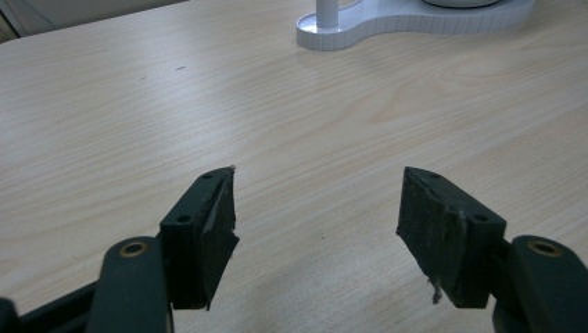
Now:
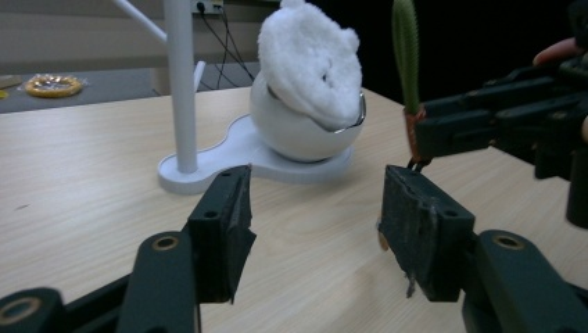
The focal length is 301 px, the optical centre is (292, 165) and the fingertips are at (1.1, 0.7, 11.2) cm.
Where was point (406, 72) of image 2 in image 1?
out of view
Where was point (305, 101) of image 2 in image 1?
out of view
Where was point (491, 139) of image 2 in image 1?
out of view
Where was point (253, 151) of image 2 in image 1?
[400, 5]
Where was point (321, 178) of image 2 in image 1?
[494, 25]
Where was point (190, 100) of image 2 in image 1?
out of view
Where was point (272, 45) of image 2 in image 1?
out of view
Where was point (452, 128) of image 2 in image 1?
out of view
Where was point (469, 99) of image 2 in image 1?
out of view
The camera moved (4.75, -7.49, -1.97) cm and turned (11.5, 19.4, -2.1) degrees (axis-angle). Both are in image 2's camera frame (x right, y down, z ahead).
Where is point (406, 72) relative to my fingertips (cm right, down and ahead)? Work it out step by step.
Same point in image 1: out of view, so can't triangulate
Depth by eye ≈ 16.2 cm
Right of the camera = (x - centre x) · depth / focal length = (406 - 292) · 16.2 / 301 = 6.1 cm
Down from the camera = (y - centre y) · depth / focal length = (72 - 165) · 16.2 / 301 = -5.0 cm
From the fingertips = (right, down, depth) - fingertips = (6.1, -5.0, 16.2) - (1.1, 0.7, 11.2) = (5.0, -5.7, 5.0) cm
Between the fingers? no
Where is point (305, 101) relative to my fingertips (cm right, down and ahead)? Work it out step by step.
Same point in image 1: out of view, so can't triangulate
Depth by eye ≈ 27.7 cm
Right of the camera = (x - centre x) · depth / focal length = (305 - 292) · 27.7 / 301 = 1.2 cm
Down from the camera = (y - centre y) · depth / focal length = (101 - 165) · 27.7 / 301 = -5.9 cm
From the fingertips = (right, down, depth) - fingertips = (1.2, -5.9, 27.7) - (1.1, 0.7, 11.2) = (0.1, -6.6, 16.5) cm
Between the fingers? no
